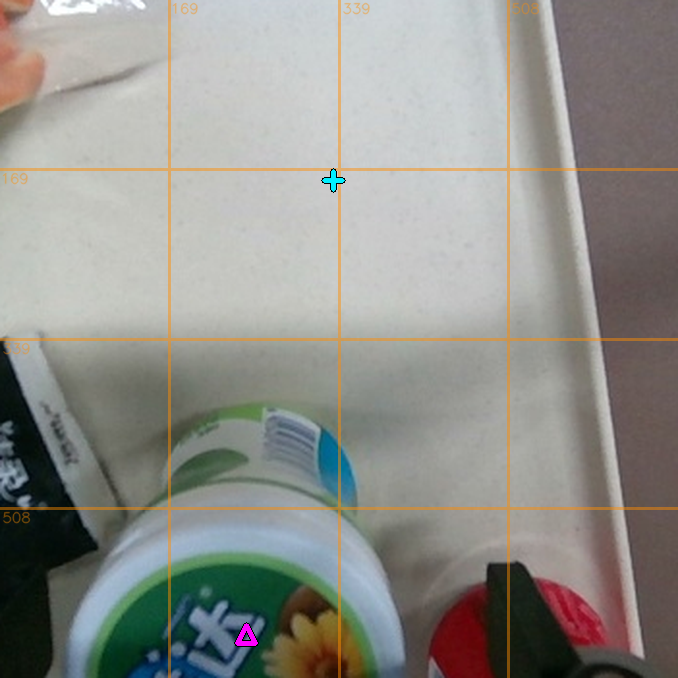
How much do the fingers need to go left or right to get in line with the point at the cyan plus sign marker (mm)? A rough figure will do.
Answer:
Right: 12 mm.
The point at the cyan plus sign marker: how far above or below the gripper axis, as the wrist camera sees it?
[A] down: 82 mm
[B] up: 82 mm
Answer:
[B] up: 82 mm
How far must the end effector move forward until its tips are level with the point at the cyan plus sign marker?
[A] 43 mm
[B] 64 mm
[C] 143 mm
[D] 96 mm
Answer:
[A] 43 mm
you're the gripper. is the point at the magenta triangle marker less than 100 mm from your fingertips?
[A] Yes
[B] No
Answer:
[A] Yes
